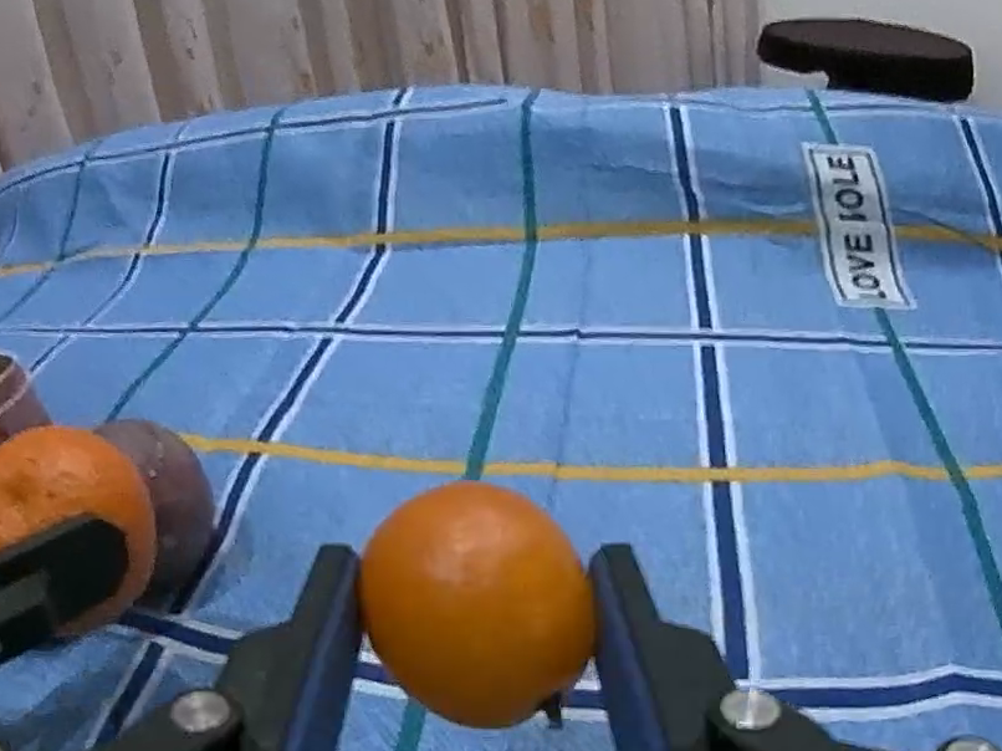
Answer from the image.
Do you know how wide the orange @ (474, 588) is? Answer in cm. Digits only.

3.3

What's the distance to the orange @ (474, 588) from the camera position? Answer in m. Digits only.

0.104

